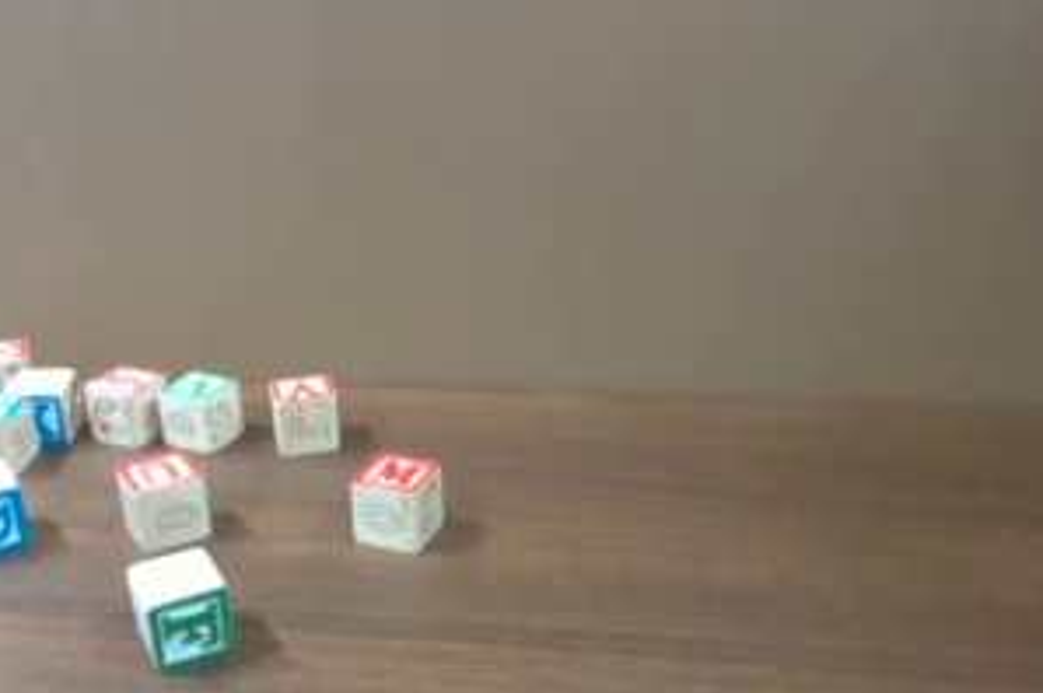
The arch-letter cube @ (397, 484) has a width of 0.039 metres.
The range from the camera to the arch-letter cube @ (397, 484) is 0.480 metres.
